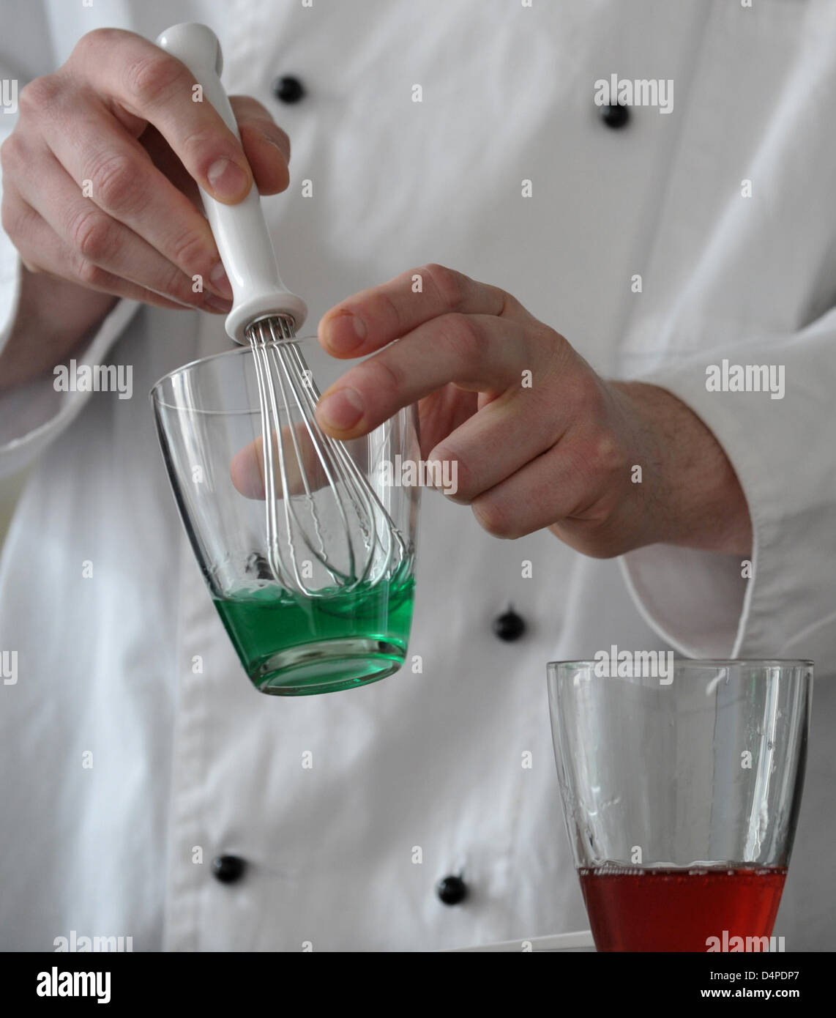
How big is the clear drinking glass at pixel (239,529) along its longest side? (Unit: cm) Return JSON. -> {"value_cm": 12.3}
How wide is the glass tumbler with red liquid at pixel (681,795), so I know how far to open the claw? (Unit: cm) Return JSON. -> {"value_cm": 9.2}
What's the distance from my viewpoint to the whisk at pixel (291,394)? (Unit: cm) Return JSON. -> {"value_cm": 53.8}
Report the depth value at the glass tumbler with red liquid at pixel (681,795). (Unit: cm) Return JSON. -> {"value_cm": 49.0}
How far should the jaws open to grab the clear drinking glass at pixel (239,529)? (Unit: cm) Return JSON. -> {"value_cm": 8.2}
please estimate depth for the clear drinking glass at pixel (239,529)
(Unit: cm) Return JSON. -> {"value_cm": 52.8}
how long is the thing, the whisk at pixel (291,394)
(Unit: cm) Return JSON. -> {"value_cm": 20.3}
